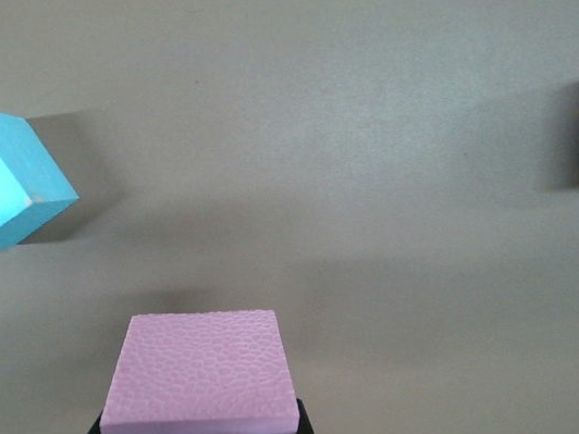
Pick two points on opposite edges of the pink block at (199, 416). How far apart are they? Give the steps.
Real span ~ 5.7 cm
Opposite edges: (102, 416), (297, 416)
Apparent span = 297 - 102 = 195 px
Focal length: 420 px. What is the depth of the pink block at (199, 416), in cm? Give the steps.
Depth = focal length * real span / apparent span = 420 * 5.7 / 195 = 12.3 cm
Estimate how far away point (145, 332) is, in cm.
16.2
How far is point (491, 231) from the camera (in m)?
0.27
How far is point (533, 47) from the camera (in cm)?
24.4
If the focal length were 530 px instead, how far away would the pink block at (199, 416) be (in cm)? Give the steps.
Depth = focal length * real span / apparent span = 530 * 5.7 / 195 = 15.5 cm
